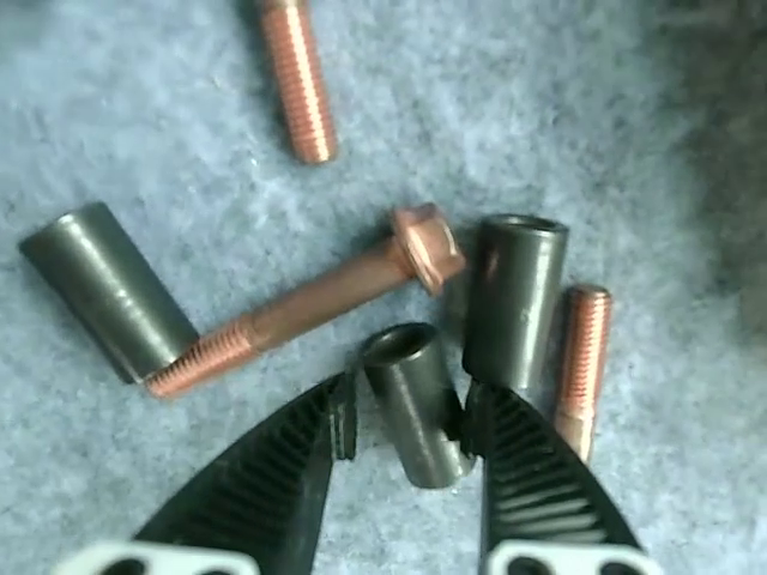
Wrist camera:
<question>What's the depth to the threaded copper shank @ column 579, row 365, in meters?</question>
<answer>0.123 m</answer>
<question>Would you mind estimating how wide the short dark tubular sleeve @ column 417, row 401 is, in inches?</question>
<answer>0.7 in</answer>
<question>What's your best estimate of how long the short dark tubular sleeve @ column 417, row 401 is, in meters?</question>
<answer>0.038 m</answer>
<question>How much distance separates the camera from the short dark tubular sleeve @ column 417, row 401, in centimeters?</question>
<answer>11.4 cm</answer>
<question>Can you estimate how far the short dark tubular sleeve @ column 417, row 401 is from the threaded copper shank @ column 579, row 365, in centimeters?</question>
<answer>3.8 cm</answer>
